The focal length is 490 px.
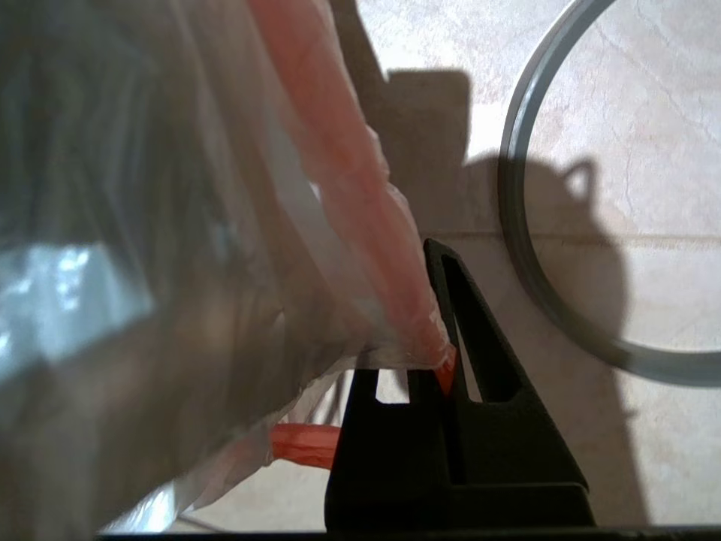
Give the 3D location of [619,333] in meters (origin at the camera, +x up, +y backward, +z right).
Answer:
(-0.040, -0.300, 0.165)

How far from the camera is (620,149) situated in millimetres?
265

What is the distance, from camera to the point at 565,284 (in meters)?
0.295

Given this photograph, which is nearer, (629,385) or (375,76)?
(375,76)

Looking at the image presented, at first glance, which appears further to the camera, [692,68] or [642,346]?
[642,346]

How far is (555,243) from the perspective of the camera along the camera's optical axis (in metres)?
0.288

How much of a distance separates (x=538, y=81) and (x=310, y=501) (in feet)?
1.080

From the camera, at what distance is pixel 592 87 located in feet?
0.841

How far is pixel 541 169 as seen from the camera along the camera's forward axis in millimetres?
274

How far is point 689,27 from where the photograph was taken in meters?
0.241

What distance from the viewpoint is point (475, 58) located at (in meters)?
0.259

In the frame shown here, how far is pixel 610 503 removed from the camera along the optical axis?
1.118 ft

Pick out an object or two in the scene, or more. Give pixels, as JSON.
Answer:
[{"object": "grey rim ring", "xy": [523, 225]}, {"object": "orange-red band", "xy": [381, 225]}]

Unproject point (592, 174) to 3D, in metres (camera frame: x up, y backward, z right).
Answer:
(0.055, -0.271, 0.133)

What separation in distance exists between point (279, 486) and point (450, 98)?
300mm

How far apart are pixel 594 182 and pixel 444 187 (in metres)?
0.086

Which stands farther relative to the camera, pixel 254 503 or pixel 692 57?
pixel 254 503

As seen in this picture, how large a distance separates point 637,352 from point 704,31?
187 millimetres
